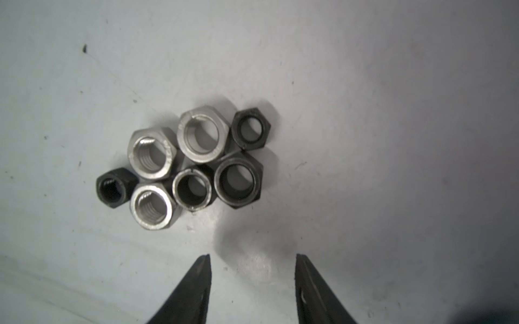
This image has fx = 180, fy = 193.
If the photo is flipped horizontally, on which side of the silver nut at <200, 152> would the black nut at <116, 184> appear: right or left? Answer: Right
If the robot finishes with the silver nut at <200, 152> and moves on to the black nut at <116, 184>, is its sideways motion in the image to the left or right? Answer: Left
